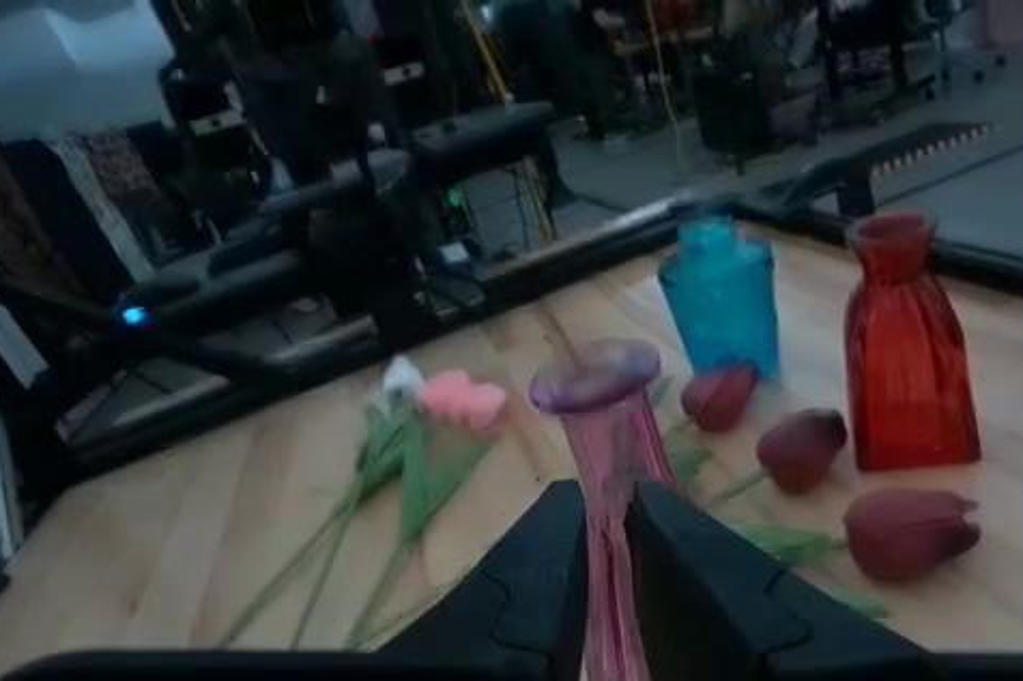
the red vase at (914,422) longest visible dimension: 4.5 in.
